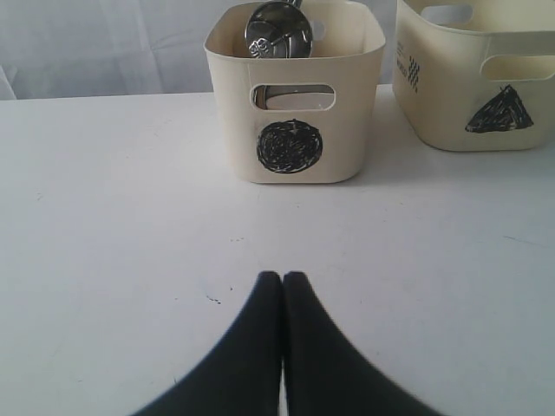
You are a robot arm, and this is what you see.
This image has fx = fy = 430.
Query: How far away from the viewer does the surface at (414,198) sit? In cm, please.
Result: 44.0 cm
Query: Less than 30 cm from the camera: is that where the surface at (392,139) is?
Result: nope
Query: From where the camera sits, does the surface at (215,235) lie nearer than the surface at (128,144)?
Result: yep
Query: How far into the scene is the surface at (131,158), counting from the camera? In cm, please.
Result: 53.6 cm
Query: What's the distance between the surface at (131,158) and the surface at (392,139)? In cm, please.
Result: 33.0 cm
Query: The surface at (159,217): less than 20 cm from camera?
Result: nope
